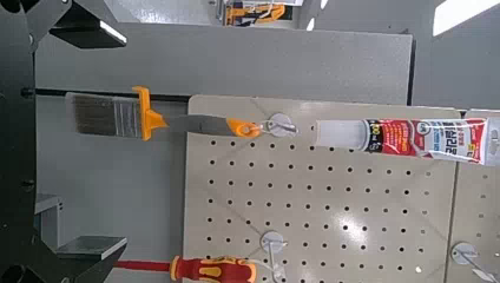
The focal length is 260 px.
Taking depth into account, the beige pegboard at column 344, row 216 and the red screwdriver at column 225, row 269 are 0.191 metres apart.
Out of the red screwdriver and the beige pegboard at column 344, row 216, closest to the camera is the red screwdriver.
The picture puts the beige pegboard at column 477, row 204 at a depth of 0.372 metres.
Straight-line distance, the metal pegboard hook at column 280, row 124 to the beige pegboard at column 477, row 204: 0.313 metres.
